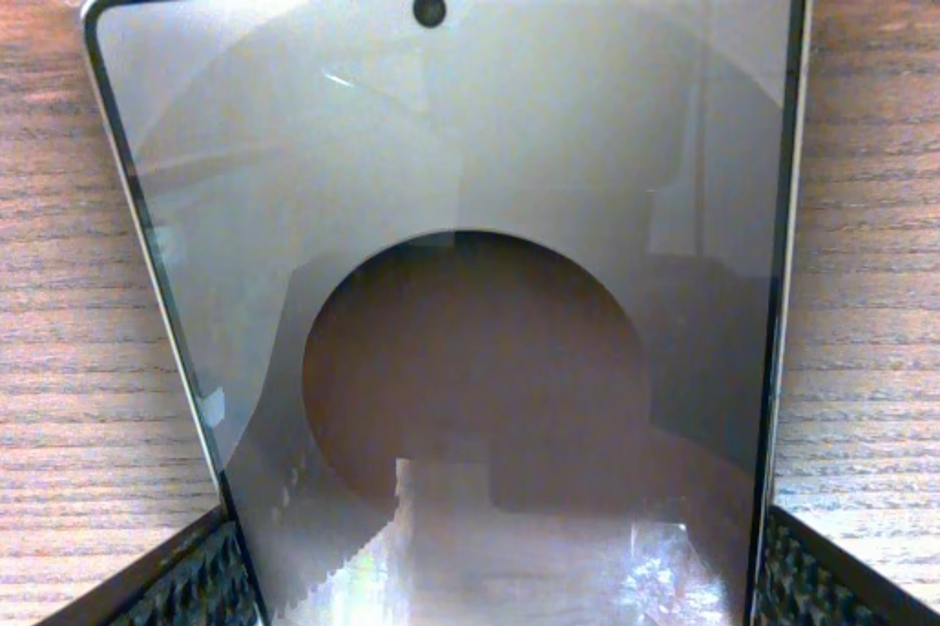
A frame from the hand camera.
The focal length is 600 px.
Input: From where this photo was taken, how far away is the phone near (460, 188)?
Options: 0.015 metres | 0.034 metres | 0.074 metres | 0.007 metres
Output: 0.074 metres
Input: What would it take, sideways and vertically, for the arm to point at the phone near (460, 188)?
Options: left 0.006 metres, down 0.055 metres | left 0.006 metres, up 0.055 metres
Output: left 0.006 metres, up 0.055 metres
